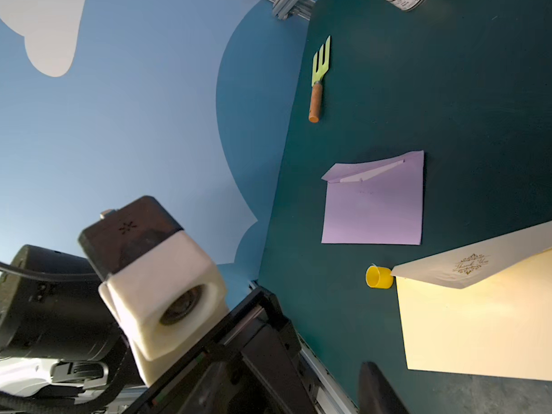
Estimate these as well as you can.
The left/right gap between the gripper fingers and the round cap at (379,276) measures 11.5 cm to the right.
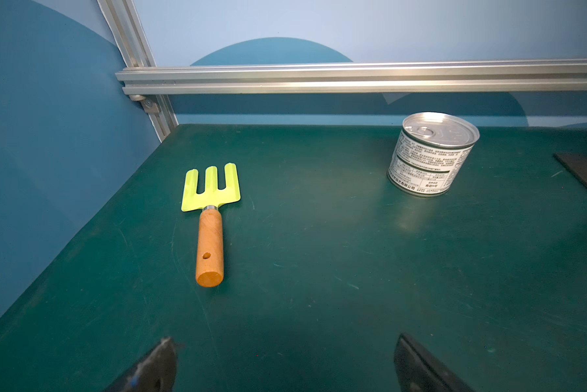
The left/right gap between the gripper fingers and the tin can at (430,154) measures 14.6 cm to the right.
